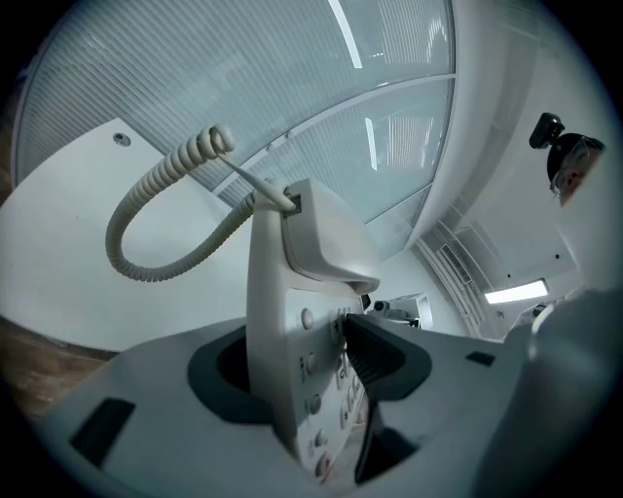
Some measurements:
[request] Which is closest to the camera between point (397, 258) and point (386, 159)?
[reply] point (386, 159)
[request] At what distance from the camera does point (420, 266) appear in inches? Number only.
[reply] 117.2
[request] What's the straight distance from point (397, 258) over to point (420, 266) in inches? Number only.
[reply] 23.2
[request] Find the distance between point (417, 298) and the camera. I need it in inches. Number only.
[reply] 7.9
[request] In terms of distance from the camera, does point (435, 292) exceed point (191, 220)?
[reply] yes
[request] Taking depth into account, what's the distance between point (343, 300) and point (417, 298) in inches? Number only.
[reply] 7.1
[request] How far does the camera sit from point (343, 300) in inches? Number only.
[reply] 4.0
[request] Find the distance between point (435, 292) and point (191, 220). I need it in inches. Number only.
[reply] 160.9
